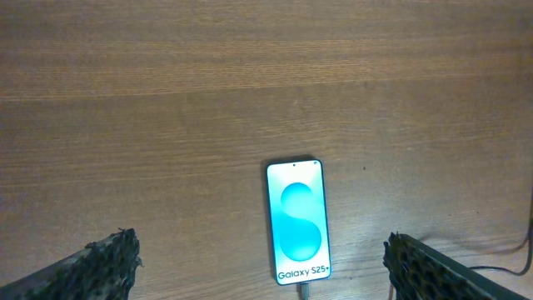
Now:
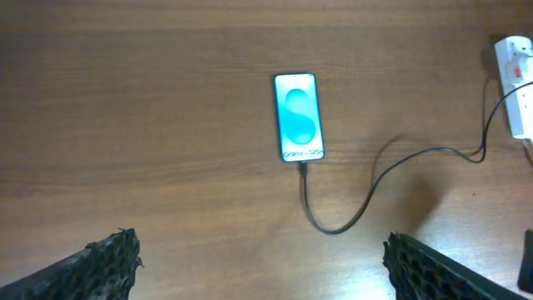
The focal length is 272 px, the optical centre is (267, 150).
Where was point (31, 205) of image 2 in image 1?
out of view
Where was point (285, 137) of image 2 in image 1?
[280, 251]
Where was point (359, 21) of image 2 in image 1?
[384, 74]
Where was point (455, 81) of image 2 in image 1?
[503, 154]
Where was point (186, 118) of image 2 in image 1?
[141, 232]
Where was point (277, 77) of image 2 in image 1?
[270, 167]
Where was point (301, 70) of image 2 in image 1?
[303, 152]
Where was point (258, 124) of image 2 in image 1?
[243, 234]
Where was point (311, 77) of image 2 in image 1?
[317, 164]
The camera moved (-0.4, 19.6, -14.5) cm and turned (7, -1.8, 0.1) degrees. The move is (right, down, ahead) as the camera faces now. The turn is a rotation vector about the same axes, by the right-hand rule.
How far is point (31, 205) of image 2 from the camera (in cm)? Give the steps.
Match in image 1: out of view, so can't triangulate
Estimated depth ≈ 41.4 cm
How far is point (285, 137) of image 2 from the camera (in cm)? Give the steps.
Match in image 1: (280, 251)
Lens distortion: small
With the camera's turn undone = (280, 251) rotated by (-7, 1.8, -0.1) degrees = (290, 291)
Parallax in y = 291 - 137 = 154 px
Pixels from centre = 291 - 150 = 141 px
Depth = (focal length * move down - pixels from centre * move ahead) / parallax = (272 * 19.6 - 141 * (-14.5)) / 154 = (5331.2 - (-2044.5)) / 154 = 7375.7 / 154 = 47.9 cm
